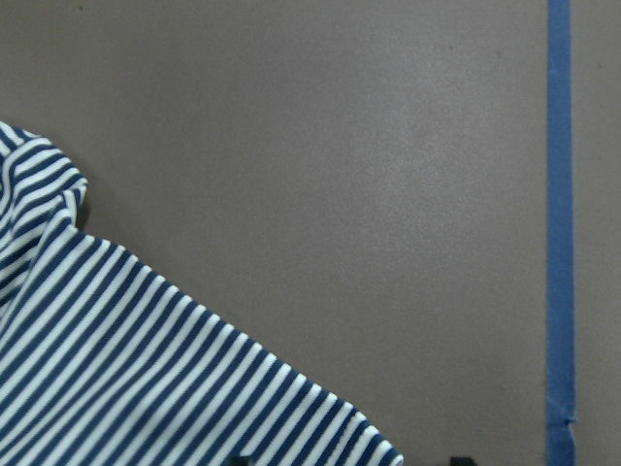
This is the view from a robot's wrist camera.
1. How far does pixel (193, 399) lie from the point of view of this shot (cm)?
Around 15.3 cm.
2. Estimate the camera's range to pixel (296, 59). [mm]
Around 199 mm.
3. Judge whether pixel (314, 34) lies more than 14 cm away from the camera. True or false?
True.
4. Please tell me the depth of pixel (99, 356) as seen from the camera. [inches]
Around 6.2 in.
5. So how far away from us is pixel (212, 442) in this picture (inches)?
Around 5.9 in.
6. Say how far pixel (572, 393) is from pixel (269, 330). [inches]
Around 4.4 in.
